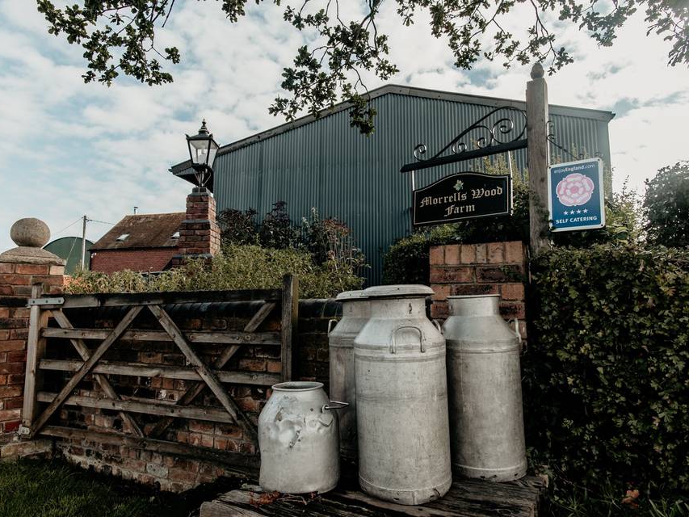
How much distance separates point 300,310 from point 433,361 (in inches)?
49.8

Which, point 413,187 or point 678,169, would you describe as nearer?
point 413,187

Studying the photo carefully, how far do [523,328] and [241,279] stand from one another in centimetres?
317

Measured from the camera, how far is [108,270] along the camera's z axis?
22.1 metres

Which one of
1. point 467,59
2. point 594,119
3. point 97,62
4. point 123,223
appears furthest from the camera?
point 123,223

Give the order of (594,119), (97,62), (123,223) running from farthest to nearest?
(123,223)
(594,119)
(97,62)

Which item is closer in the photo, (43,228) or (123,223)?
(43,228)

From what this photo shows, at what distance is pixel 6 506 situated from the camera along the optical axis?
2.58 metres

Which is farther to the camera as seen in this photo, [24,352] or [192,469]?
[24,352]

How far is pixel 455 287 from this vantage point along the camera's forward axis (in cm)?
224

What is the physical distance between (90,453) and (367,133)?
13.3ft

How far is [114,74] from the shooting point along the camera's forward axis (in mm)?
3555

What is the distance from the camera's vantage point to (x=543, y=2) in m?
4.20

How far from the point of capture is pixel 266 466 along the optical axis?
1604 mm

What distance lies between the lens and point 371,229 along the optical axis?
10288 mm

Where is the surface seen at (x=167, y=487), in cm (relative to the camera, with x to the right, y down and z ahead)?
(-134, 174, 299)

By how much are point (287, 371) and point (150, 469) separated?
1609 mm

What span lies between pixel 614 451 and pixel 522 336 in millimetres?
670

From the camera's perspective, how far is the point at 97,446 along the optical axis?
10.8ft

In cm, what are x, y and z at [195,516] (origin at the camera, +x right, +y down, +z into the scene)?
(-73, 127, 194)

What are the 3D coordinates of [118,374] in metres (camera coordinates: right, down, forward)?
(-1.81, 0.93, 3.15)

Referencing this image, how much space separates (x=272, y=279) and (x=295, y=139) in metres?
7.53

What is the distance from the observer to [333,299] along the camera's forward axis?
261 cm
